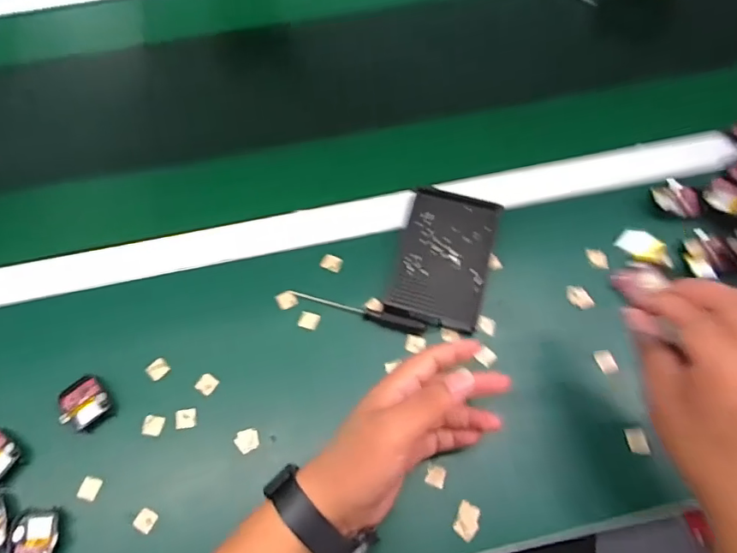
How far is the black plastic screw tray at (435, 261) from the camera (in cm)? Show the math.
Edge pixels: (461, 195), (427, 326)
True span across the view: about 13.3 cm
Apparent span = sqrt((461 - 427)^2 + (326 - 195)^2) = 135 px
Focal length: about 490 px
Depth = focal length * true span / apparent span = 490 * 13.3 / 135 = 48.3 cm
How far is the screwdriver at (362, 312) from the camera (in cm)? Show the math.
Edge pixels: (286, 291), (424, 333)
True span across the view: about 13.7 cm
Apparent span = sqrt((424 - 286)^2 + (333 - 291)^2) = 144 px
Depth = focal length * true span / apparent span = 490 * 13.7 / 144 = 46.6 cm
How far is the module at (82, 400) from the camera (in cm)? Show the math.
Edge pixels: (60, 421), (107, 390)
True span across the view: about 5.0 cm
Apparent span = sqrt((107 - 60)^2 + (421 - 390)^2) = 56 px
Depth = focal length * true span / apparent span = 490 * 5.0 / 56 = 43.8 cm
